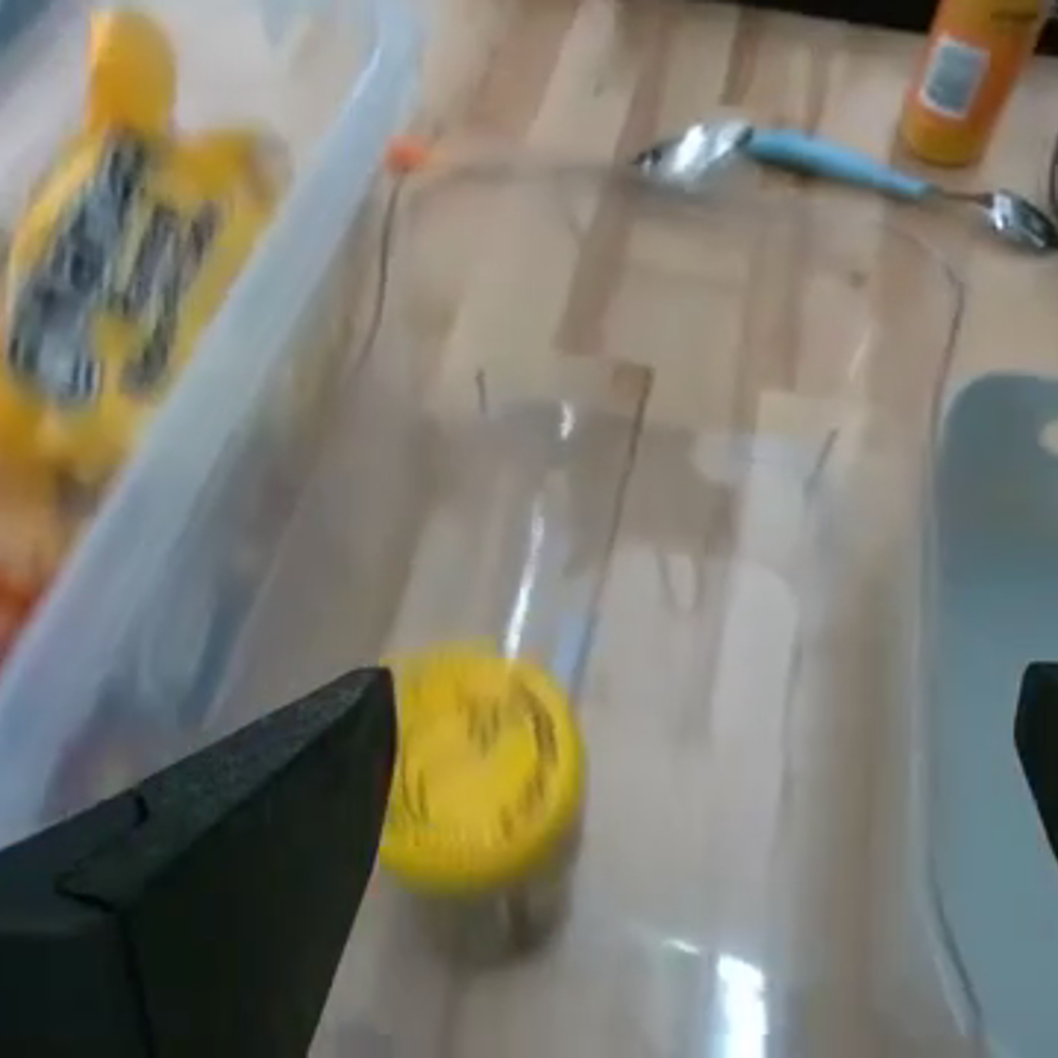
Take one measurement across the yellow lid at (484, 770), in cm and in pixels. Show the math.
Actual size ~ 4.8 cm
Edge pixels: (475, 896), (494, 653)
Size in pixels = sqrt((494 - 475)**2 + (896 - 653)**2) = 244 px
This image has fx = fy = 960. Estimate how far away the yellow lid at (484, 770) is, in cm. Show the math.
Depth = focal length * actual size / size in pixels = 960 * 4.8 / 244 = 18.9 cm
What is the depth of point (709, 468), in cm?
36.3
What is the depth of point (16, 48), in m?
0.472
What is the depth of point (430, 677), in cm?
19.6
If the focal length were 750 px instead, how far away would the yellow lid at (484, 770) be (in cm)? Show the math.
Depth = focal length * actual size / size in pixels = 750 * 4.8 / 244 = 14.8 cm
